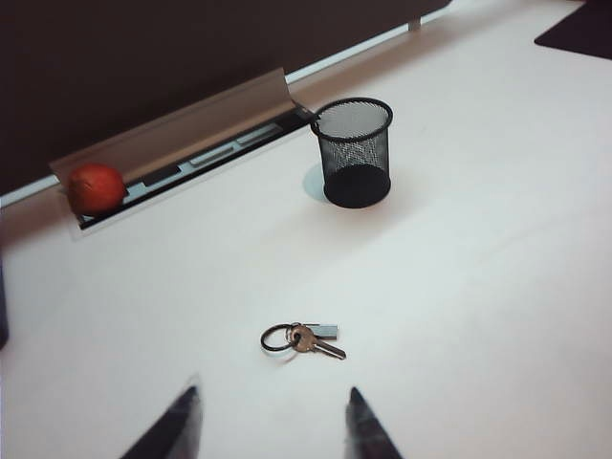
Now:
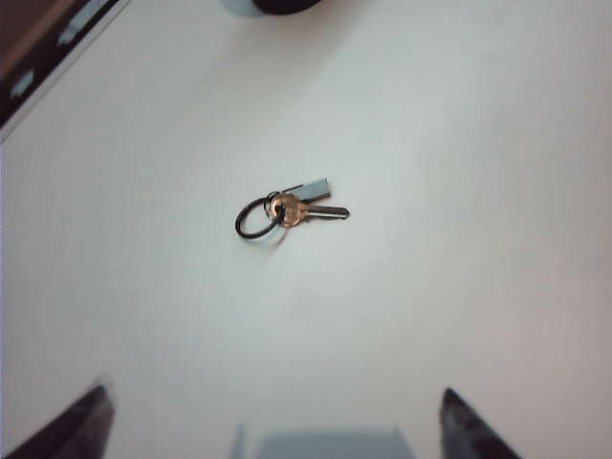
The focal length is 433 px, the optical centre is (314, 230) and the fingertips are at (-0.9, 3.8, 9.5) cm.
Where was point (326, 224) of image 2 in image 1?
[327, 358]
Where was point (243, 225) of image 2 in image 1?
[267, 339]
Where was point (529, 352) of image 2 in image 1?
out of view
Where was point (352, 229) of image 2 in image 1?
[344, 367]
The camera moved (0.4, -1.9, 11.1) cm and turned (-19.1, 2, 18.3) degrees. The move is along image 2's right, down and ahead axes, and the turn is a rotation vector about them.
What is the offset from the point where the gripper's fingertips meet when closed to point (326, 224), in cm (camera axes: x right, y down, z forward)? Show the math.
Same point in image 1: (327, 358)
Lens distortion: small
Corrected for the turn = (327, 358) rotated by (19.1, -2, -18.3) degrees = (327, 205)
Shift in y = 205 - 224 = -19 px
Pixels from centre = 205 - 230 = -25 px
Depth = (focal length * move down - pixels from centre * move ahead) / shift = (433 * (-1.9) - (-25) * 11.1) / (-19) = (-822.7 - (-277.5)) / (-19) = -545.2 / (-19) = 28.7 cm
Right of the camera = (x - centre x) * depth / focal length = (326 - 314) * 28.7 / 433 = 0.8 cm
Down from the camera = (y - centre y) * depth / focal length = (224 - 230) * 28.7 / 433 = -0.4 cm
From the fingertips = (right, down, depth) - fingertips = (0.8, -0.4, 28.7) - (-0.9, 3.8, 9.5) = (1.7, -4.2, 19.2) cm
If I closed now, would that point be between the fingertips? no
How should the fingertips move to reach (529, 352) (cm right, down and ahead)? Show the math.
Same point in image 1: out of view, so can't triangulate
Depth: about 22.3 cm
Right of the camera = (x - centre x) * depth / focal length = (529 - 314) * 22.3 / 433 = 11.1 cm
Down from the camera = (y - centre y) * depth / focal length = (352 - 230) * 22.3 / 433 = 6.3 cm
From the fingertips = (right, down, depth) - fingertips = (11.1, 6.3, 22.3) - (-0.9, 3.8, 9.5) = (12.0, 2.5, 12.8) cm
If I closed now, would that point be between the fingertips? no
